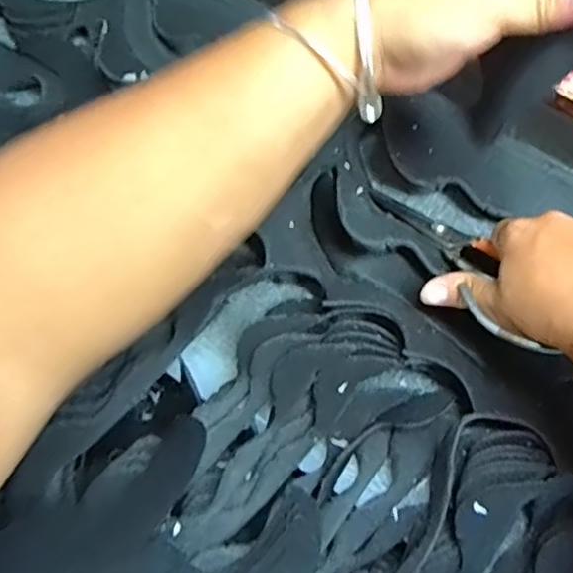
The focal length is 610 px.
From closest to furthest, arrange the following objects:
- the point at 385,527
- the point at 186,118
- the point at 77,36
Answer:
the point at 186,118
the point at 385,527
the point at 77,36

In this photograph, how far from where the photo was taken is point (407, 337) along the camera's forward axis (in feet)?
1.257

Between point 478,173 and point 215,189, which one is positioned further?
point 478,173

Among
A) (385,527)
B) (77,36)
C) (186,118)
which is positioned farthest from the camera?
(77,36)

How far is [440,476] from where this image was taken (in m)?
0.382

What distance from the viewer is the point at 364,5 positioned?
25.3cm

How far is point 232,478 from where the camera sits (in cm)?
40.1

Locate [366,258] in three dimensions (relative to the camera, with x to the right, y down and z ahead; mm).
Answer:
(58, -21, 432)

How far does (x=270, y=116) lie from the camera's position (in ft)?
0.874

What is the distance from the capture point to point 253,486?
40.2cm

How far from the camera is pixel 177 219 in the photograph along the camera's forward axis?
0.267 meters

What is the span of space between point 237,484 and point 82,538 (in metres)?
0.082

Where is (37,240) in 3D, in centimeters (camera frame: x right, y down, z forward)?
(-9.0, -1.9, 24.9)

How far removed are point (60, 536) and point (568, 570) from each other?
11.14 inches

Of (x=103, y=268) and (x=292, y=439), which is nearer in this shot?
(x=103, y=268)

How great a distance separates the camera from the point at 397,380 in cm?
41.9

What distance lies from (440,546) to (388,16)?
0.987 ft

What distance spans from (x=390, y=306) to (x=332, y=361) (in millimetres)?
51

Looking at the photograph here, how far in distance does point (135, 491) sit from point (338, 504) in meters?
0.117

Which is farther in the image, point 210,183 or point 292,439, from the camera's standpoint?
point 292,439

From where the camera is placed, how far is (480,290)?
366 mm

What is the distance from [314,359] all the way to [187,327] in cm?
8.8

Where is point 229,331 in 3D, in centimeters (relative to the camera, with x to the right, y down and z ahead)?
(-3.6, 2.8, 44.9)
